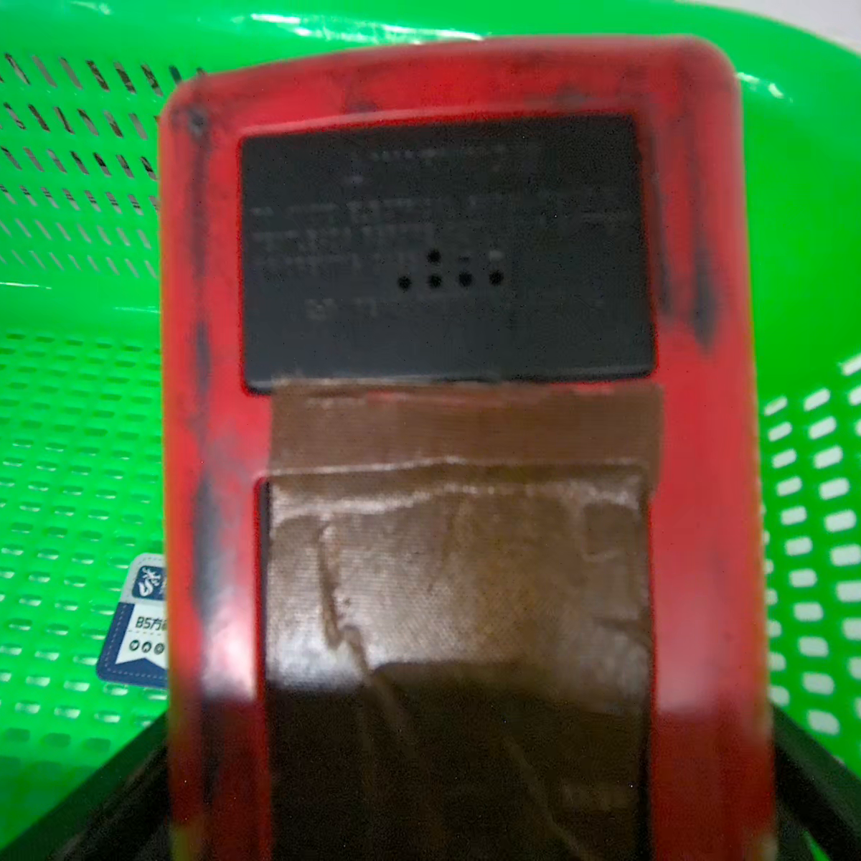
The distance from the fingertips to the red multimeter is 9 cm.
